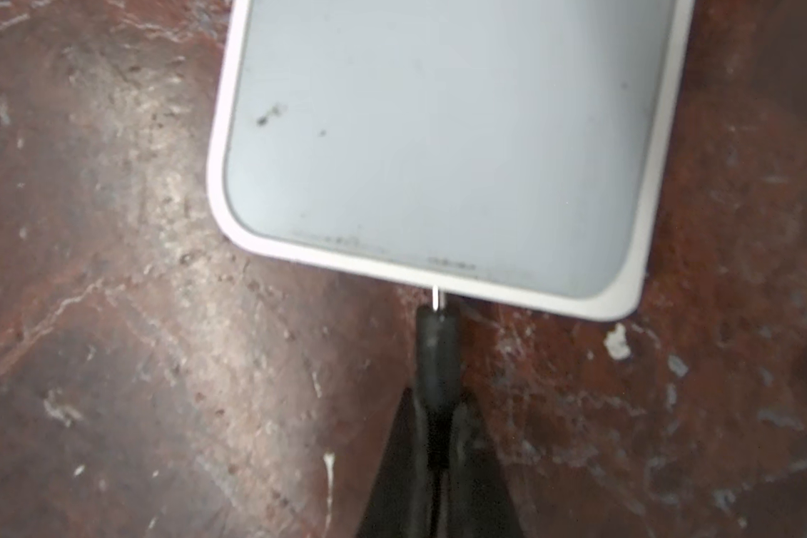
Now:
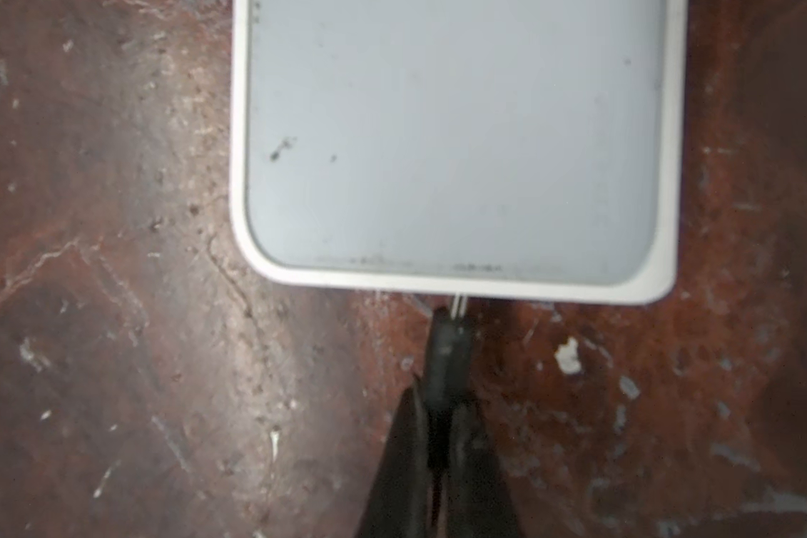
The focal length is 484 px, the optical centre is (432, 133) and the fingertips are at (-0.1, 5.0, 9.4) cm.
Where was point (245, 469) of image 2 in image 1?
[301, 498]
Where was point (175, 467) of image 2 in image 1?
[226, 506]
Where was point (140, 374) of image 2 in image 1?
[181, 414]
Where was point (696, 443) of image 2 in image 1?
[744, 411]
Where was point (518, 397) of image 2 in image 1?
[572, 389]
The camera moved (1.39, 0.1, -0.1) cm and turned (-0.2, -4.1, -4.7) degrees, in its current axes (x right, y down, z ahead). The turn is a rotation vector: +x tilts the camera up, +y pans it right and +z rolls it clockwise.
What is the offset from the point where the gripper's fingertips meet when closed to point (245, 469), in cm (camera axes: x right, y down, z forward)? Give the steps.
In image 1: (301, 498)
Lens distortion: small
Without the rotation = (301, 498) rotated by (0.2, 4.1, 4.7) degrees = (309, 478)
Parallax in x = 309 - 245 = 64 px
Pixels from centre = 309 - 432 = -123 px
Depth = (focal length * move right - pixels from centre * move ahead) / parallax = (484 * 1.39 - (-123) * (-0.1)) / 64 = (672.76 - 12.3) / 64 = 660.46 / 64 = 10.3 cm
Right of the camera ~ -4.0 cm
Down from the camera ~ 6.7 cm
Offset = (right, down, depth) - fingertips = (-4.0, 6.7, 10.3) - (-0.1, 5.0, 9.4) = (-3.9, 1.7, 0.9) cm
Would closing now pinch that exact spot? no
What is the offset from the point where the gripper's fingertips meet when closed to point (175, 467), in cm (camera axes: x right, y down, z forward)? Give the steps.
In image 1: (226, 506)
Lens distortion: small
Without the rotation = (226, 506) rotated by (0.2, 4.1, 4.7) degrees = (238, 476)
Parallax in x = 238 - 175 = 63 px
Pixels from centre = 238 - 432 = -194 px
Depth = (focal length * move right - pixels from centre * move ahead) / parallax = (484 * 1.39 - (-194) * (-0.1)) / 63 = (672.76 - 19.4) / 63 = 653.36 / 63 = 10.4 cm
Right of the camera ~ -5.5 cm
Down from the camera ~ 6.7 cm
Offset = (right, down, depth) - fingertips = (-5.5, 6.7, 10.4) - (-0.1, 5.0, 9.4) = (-5.4, 1.7, 1.0) cm
Would closing now pinch that exact spot? no
